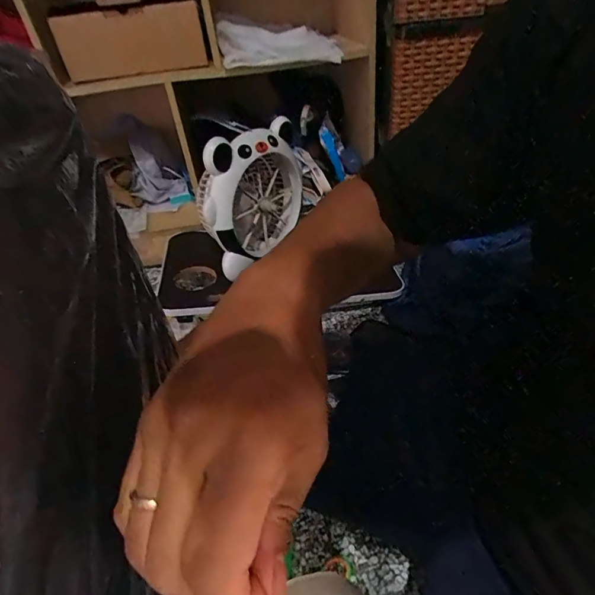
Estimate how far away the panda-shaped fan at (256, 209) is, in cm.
77.5
